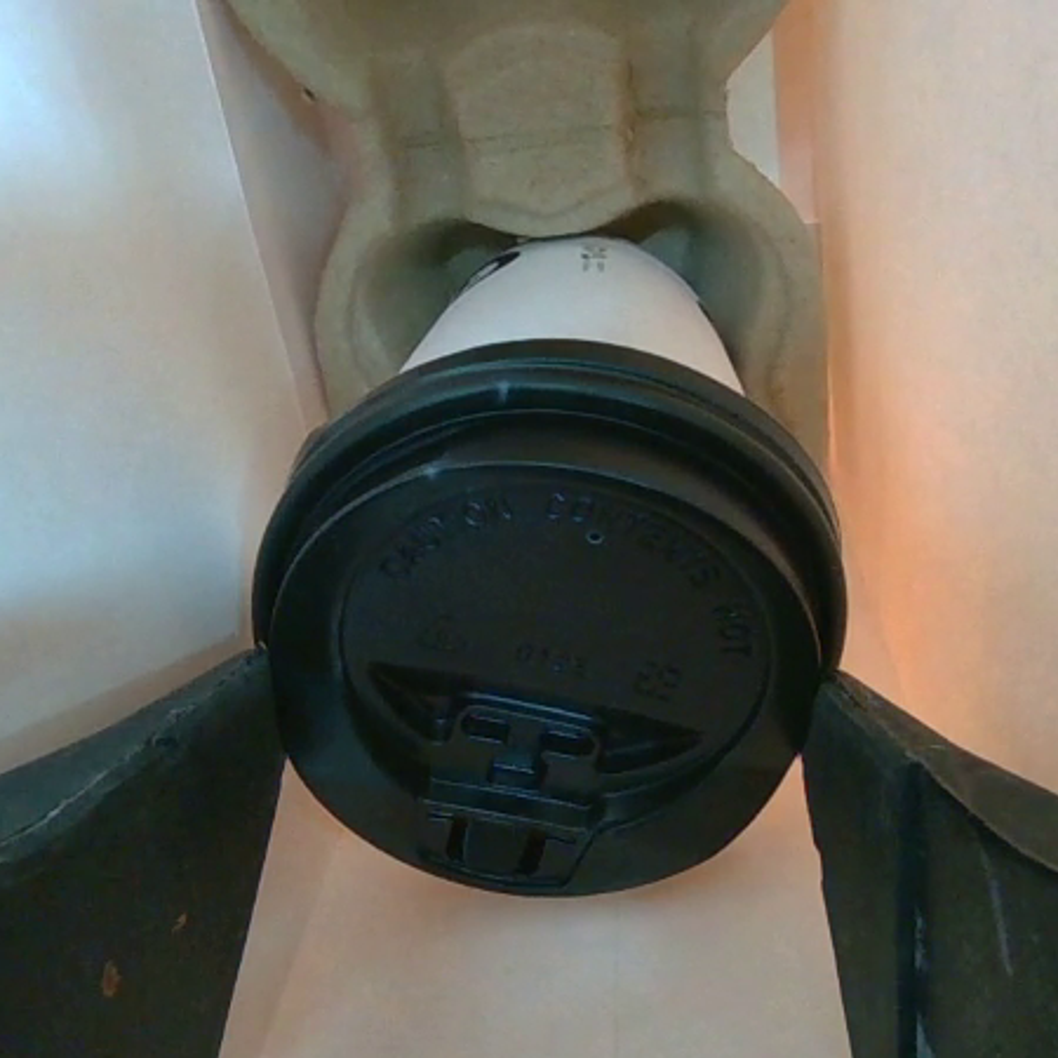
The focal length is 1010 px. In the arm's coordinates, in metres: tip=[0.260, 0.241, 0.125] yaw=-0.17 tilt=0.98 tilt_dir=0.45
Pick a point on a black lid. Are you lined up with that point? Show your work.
Black lid: pixel (546, 577)
Going straight down, the gripper lands at: (542, 680)
Gap right in the picture ≈ -0.010 m
Gap up in the picture ≈ 0.023 m
Picture right, in the arm's axes = (cos(yaw), sin(yaw)) = (cos(-0.17), sin(-0.17)) = (0.986, -0.169)
Picture up, in the arm's axes = (-sin(yaw), cos(yaw)) = (0.169, 0.986)
Move = gap right * picture right + gap up * picture up = -0.010 * (0.986, -0.169) + 0.023 * (0.169, 0.986) = (-0.006, 0.024) m
Target = tip + move = (0.260, 0.241) + (-0.006, 0.024) = (0.254, 0.265) m
Distance to move = sqrt((-0.006)^2 + 0.024^2) = 0.025 m
Lined up (within 0.02 m)? 0.025 >= 0.02, so no
